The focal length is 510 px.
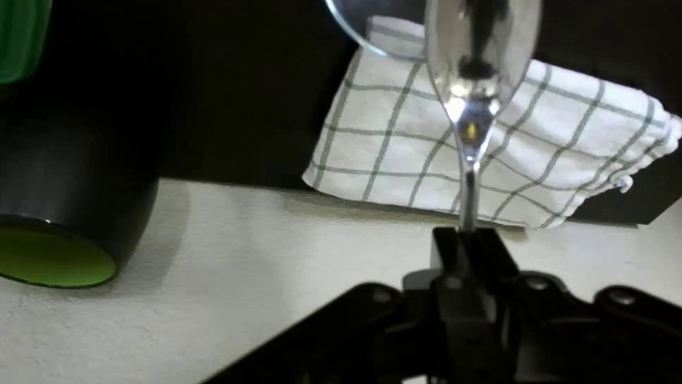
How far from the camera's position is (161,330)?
1.181 ft

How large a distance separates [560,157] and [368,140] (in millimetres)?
134

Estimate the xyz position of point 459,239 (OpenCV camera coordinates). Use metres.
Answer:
(0.036, 0.015, 0.155)

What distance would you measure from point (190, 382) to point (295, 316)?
0.273 feet

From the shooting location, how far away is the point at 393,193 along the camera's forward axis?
39.3 centimetres

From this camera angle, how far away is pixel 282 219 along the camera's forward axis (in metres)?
0.427

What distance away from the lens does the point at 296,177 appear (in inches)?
16.72

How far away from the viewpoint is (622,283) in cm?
44.5

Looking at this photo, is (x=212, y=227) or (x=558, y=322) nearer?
(x=558, y=322)

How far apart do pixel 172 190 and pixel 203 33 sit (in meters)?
0.159

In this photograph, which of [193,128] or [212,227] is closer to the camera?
[193,128]

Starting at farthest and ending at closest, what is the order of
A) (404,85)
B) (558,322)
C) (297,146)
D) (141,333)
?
1. (297,146)
2. (141,333)
3. (404,85)
4. (558,322)

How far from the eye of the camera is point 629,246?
1.538 ft

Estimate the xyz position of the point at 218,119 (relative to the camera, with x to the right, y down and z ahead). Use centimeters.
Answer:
(-8.6, -5.1, 37.0)

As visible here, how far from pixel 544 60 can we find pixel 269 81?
175 millimetres

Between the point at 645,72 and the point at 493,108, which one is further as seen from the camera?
the point at 645,72

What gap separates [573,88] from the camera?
31.6cm

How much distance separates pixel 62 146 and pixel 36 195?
3.4cm

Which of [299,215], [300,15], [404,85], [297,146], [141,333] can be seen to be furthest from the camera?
[299,215]

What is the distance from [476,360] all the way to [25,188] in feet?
0.890

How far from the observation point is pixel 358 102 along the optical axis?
0.323 meters

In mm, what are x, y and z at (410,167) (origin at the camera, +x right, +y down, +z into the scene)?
(51, -18, 376)

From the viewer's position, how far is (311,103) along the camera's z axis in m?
0.354
